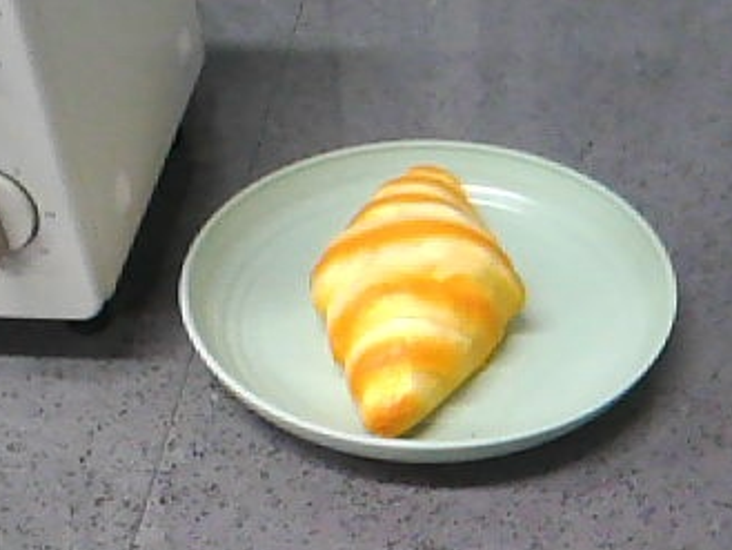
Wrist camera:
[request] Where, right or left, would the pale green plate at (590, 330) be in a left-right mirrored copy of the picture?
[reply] left
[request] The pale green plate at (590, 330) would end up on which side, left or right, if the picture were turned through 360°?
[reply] right
